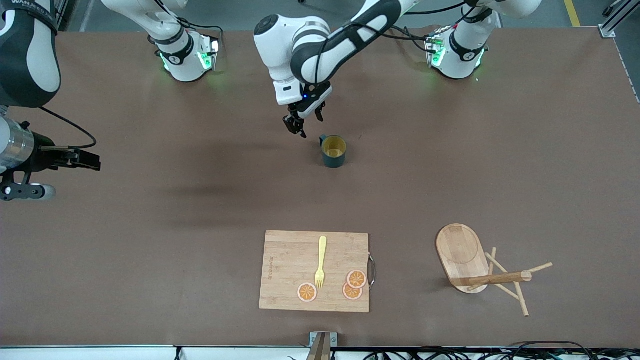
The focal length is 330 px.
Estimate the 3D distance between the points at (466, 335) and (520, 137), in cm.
71.0
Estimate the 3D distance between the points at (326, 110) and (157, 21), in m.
0.623
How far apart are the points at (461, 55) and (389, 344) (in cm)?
99.2
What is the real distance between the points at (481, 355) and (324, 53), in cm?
93.6
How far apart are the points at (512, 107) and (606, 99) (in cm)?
35.9
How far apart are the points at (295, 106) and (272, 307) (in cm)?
59.3
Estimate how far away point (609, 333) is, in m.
0.950
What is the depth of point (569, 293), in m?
0.990
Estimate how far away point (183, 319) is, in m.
0.988
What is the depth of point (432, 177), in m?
1.135
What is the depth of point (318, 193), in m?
1.123
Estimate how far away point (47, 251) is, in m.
1.064
